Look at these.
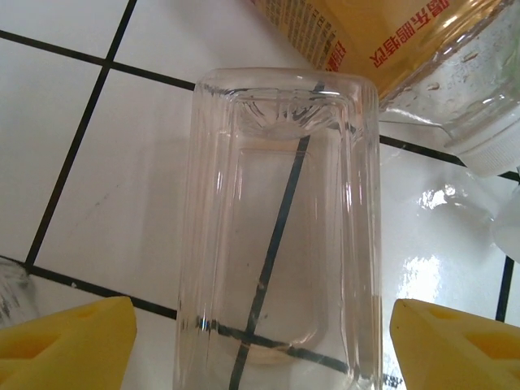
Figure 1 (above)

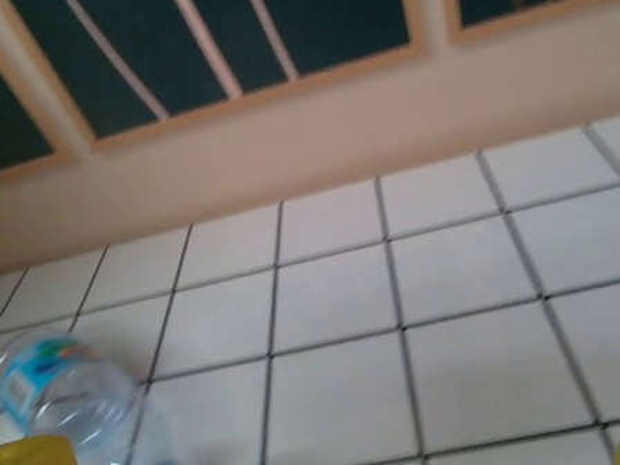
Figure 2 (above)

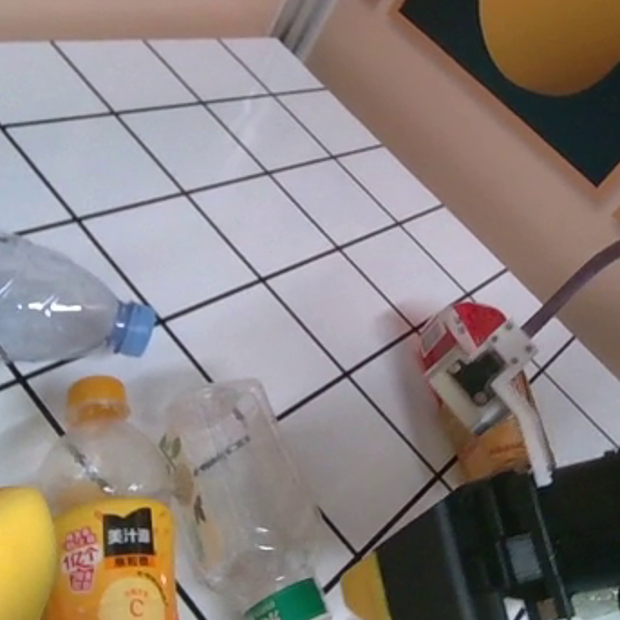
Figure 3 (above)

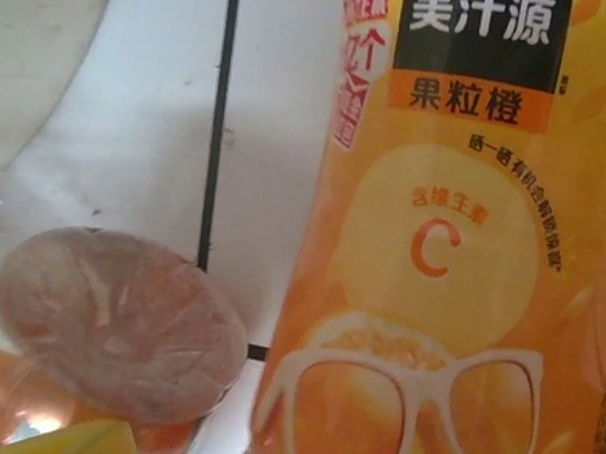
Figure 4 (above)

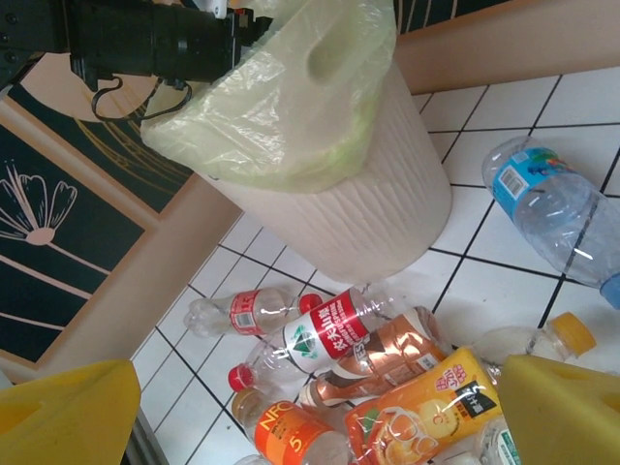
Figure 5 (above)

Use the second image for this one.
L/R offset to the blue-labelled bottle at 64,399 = left 17.2 cm
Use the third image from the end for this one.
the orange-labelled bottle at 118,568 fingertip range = 25.8 cm
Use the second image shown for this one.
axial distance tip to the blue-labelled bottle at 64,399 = 20.0 cm
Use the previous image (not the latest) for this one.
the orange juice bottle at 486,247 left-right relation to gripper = right
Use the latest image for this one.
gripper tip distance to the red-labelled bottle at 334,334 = 31.6 cm
